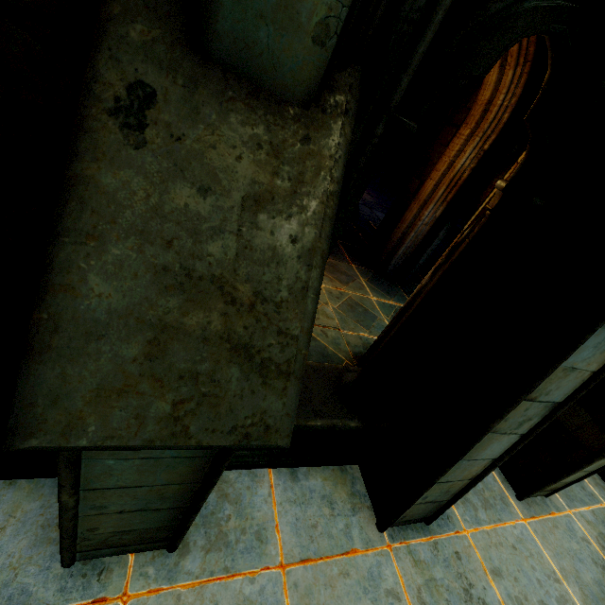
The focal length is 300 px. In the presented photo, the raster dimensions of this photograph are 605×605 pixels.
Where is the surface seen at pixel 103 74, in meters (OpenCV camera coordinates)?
(-0.50, -0.57, 0.76)

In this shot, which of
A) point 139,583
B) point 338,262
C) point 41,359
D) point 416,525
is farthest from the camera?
point 338,262

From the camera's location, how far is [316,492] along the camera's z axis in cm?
301

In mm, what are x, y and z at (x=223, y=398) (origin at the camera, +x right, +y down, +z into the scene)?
(-243, 295, 931)

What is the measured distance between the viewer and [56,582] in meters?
1.90

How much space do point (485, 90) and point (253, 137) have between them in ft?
19.0

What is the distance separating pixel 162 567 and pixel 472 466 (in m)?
2.60

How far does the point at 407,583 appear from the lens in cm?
273

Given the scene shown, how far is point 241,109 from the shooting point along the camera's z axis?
0.91 meters

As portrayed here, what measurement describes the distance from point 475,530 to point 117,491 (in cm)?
384

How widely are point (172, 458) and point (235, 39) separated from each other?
1621 millimetres

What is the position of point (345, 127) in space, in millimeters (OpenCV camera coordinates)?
(150, -613, 1058)

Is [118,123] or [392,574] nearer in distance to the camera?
[118,123]

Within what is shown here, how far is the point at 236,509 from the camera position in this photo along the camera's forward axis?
8.57ft

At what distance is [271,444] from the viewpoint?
1.01 metres

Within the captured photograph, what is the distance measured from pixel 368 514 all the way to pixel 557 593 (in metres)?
2.33

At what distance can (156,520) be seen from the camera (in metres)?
1.84

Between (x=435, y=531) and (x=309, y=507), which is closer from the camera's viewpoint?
(x=309, y=507)

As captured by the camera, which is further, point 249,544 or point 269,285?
point 249,544

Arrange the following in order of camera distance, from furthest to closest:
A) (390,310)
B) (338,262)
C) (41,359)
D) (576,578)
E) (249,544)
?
(338,262) → (390,310) → (576,578) → (249,544) → (41,359)

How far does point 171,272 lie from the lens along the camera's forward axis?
85 cm

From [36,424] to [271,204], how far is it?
85cm

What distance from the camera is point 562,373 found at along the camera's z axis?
212cm
